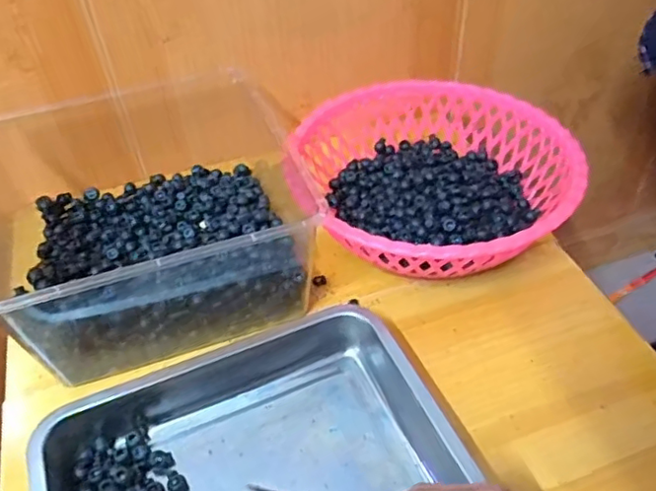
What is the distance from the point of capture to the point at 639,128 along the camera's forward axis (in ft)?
3.38

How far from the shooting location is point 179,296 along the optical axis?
1.769 feet

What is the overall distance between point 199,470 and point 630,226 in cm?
115.4

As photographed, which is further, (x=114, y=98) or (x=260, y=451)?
(x=114, y=98)

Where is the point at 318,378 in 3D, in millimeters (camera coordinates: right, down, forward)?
(-10, 125, 551)

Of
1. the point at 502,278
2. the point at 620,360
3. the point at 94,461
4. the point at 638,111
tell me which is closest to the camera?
the point at 94,461

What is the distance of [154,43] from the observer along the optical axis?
0.69 meters

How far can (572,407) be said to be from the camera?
52.5 cm

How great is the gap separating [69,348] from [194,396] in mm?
119

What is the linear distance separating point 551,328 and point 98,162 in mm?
560

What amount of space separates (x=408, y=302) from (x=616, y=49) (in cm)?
56.9

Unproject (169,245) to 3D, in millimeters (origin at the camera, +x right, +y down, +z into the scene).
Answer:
(-173, 2, 650)

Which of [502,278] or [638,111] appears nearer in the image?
[502,278]

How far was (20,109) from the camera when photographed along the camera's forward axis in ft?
2.21

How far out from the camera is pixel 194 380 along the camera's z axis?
0.55m

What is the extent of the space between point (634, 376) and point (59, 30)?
0.68 m

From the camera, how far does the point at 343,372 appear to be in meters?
0.55

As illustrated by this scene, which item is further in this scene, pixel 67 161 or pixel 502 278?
pixel 67 161

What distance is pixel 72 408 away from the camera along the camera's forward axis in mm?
500

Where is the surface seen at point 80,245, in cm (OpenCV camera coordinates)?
(-28.2, 0.2, 67.9)

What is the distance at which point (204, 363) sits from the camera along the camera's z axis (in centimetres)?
55.1

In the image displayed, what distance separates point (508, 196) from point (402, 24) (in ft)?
0.88

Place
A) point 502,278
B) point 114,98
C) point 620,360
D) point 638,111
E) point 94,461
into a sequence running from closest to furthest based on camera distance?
point 94,461 < point 620,360 < point 502,278 < point 114,98 < point 638,111
